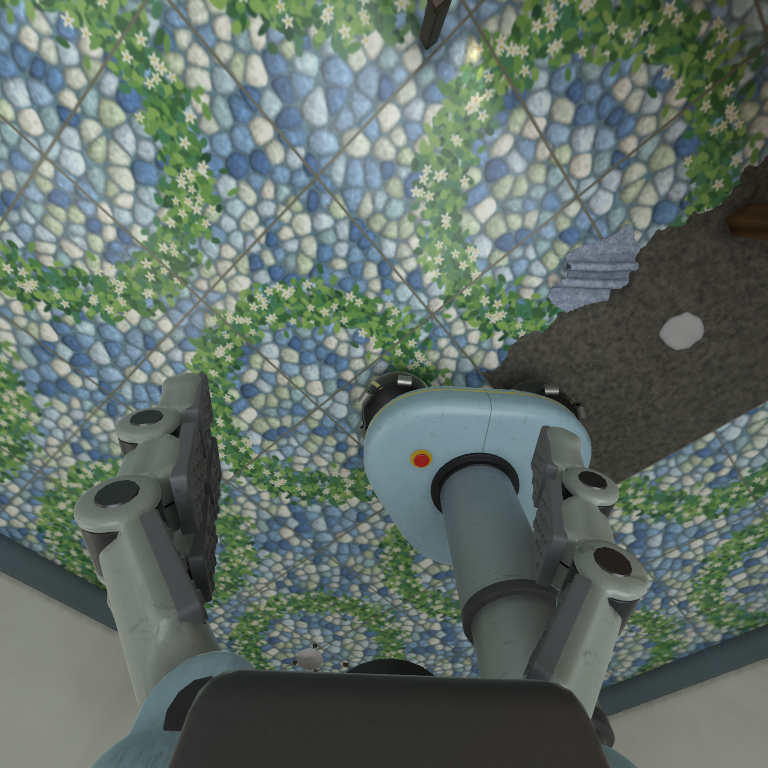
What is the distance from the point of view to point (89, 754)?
114.7 cm

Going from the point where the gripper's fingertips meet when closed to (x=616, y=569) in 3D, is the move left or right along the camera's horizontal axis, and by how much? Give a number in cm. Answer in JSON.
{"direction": "right", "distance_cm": 5.4}

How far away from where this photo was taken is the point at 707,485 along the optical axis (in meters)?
1.201

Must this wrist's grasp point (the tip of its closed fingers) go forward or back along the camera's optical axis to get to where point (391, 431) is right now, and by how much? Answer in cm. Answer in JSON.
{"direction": "forward", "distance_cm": 66.0}

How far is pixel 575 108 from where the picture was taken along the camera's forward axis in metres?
0.772

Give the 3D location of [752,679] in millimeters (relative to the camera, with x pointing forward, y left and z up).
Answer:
(1445, -1376, -1104)

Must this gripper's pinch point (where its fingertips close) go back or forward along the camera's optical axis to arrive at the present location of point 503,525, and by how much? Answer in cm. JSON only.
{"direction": "forward", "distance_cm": 52.5}

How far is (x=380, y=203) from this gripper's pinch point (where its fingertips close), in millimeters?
816

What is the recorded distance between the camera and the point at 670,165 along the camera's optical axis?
2.677 feet

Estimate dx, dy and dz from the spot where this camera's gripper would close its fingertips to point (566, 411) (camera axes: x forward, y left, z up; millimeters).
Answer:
(671, -387, -38)

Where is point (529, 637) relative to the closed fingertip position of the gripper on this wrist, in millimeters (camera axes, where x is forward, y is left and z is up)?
(368, -195, -316)

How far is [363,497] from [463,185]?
2.976 ft

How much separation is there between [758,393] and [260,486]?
4.737ft

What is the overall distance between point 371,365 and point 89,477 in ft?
3.099

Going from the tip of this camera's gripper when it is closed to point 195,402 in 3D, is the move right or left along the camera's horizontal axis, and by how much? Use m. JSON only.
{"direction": "left", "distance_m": 0.054}

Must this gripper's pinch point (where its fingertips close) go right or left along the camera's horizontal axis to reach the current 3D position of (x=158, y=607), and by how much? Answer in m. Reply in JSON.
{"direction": "left", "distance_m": 0.032}

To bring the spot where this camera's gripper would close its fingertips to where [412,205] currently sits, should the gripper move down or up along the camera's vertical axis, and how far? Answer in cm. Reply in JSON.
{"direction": "up", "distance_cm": 41.1}

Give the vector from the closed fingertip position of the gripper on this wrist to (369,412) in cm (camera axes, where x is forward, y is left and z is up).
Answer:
(76.6, 3.2, -4.8)

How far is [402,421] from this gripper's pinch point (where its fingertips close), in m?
0.654

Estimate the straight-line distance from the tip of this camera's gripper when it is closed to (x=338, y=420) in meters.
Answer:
0.962
